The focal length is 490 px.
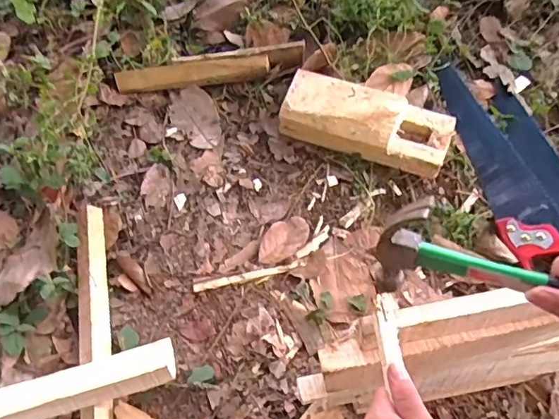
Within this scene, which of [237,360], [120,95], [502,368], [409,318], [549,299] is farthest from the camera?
[120,95]

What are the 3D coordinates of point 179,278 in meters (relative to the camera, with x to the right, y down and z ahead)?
(-0.148, 0.103, 0.725)

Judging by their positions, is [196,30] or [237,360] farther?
[196,30]

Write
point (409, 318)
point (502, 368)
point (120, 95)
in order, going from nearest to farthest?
point (409, 318) → point (502, 368) → point (120, 95)

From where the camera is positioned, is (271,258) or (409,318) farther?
(271,258)

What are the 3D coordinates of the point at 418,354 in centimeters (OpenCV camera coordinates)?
(13.6, 14.2, 48.7)

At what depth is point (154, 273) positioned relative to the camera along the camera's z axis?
0.728m

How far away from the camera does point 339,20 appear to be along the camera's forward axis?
889 millimetres

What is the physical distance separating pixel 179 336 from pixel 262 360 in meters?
0.121

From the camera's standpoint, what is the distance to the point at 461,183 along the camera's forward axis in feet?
2.584

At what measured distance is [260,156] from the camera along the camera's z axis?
0.819 metres

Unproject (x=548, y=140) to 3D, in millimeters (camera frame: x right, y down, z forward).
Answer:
(439, -113, 809)

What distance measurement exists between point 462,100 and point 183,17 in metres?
0.536

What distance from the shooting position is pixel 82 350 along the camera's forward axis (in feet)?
2.110

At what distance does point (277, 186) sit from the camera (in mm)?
797

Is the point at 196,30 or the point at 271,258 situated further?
the point at 196,30

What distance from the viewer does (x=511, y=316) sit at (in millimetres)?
487

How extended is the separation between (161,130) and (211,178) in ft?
0.438

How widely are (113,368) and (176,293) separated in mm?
145

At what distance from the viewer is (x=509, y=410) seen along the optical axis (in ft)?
2.114

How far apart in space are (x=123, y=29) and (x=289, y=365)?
652mm

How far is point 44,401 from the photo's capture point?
576 millimetres

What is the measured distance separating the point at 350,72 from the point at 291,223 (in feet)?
0.944
